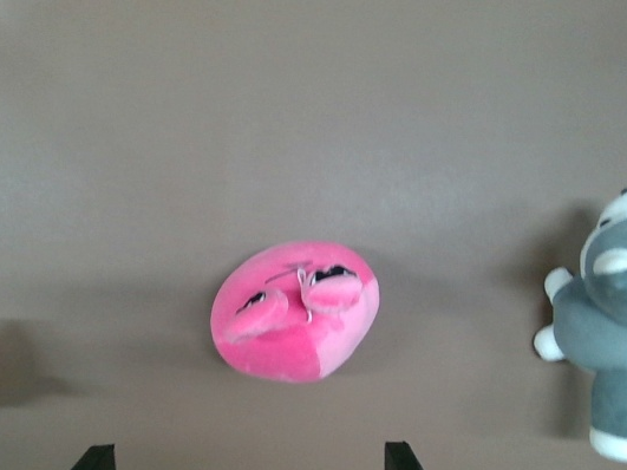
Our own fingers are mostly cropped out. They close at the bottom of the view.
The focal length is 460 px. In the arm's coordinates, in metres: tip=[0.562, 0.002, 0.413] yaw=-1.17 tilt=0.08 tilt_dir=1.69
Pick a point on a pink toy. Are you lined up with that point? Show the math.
Pink toy: pixel (293, 313)
Going straight down, the gripper lands at: (290, 323)
Offset right in the picture ≈ 0.004 m
Offset up in the picture ≈ 0.009 m
Picture right, in the arm's axes = (cos(yaw), sin(yaw)) = (cos(-1.17), sin(-1.17)) = (0.390, -0.921)
Picture up, in the arm's axes = (-sin(yaw), cos(yaw)) = (0.921, 0.390)
Move = offset right × picture right + offset up × picture up = 0.004 × (0.390, -0.921) + 0.009 × (0.921, 0.390) = (0.010, 0.000) m
Goal = tip + move = (0.562, 0.002) + (0.010, 0.000) = (0.572, 0.002) m
Length of the move = √(0.010² + 0.000²) = 0.010 m
Lined up (within 0.02 m)? 0.010 < 0.02, so yes
